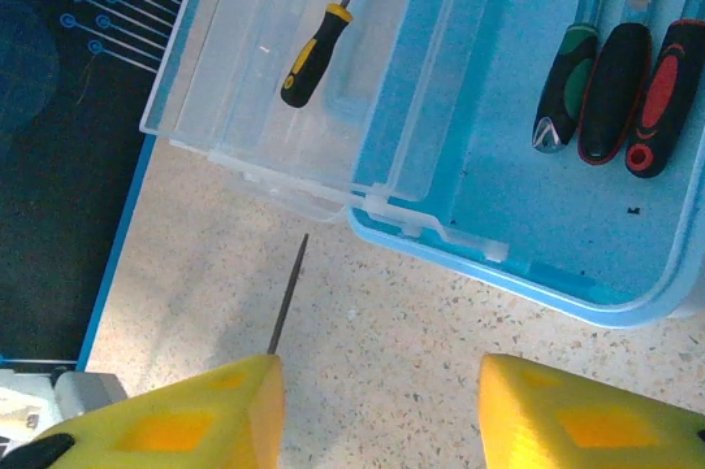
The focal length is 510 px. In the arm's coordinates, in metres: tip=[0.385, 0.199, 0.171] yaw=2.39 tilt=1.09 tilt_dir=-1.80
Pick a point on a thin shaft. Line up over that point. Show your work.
Thin shaft: pixel (299, 257)
Going straight down, the gripper lands at: (658, 397)
Error right in the image ≈ -0.230 m
Error up in the image ≈ 0.105 m
Image right, in the arm's axes = (cos(yaw), sin(yaw)) = (cos(2.39), sin(2.39)) = (-0.731, 0.683)
Image up, in the arm's axes = (-sin(yaw), cos(yaw)) = (-0.683, -0.731)
Move = error right × image right + error up × image up = -0.230 × (-0.731, 0.683) + 0.105 × (-0.683, -0.731) = (0.096, -0.234) m
New position = tip + move = (0.385, 0.199) + (0.096, -0.234) = (0.481, -0.035) m
Length of the move = √(0.096² + (-0.234)²) = 0.253 m
Lined up before moving (within 0.02 m)? 0.253 ≥ 0.02, so no
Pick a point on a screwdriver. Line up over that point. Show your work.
Screwdriver: pixel (308, 69)
Going straight down, the gripper lands at: (658, 397)
Error right in the image ≈ -0.116 m
Error up in the image ≈ 0.169 m
Image right, in the arm's axes = (cos(yaw), sin(yaw)) = (cos(2.39), sin(2.39)) = (-0.731, 0.683)
Image up, in the arm's axes = (-sin(yaw), cos(yaw)) = (-0.683, -0.731)
Move = error right × image right + error up × image up = -0.116 × (-0.731, 0.683) + 0.169 × (-0.683, -0.731) = (-0.031, -0.203) m
New position = tip + move = (0.385, 0.199) + (-0.031, -0.203) = (0.354, -0.004) m
Length of the move = √((-0.031)² + (-0.203)²) = 0.205 m
Lined up before moving (within 0.02 m)? 0.205 ≥ 0.02, so no
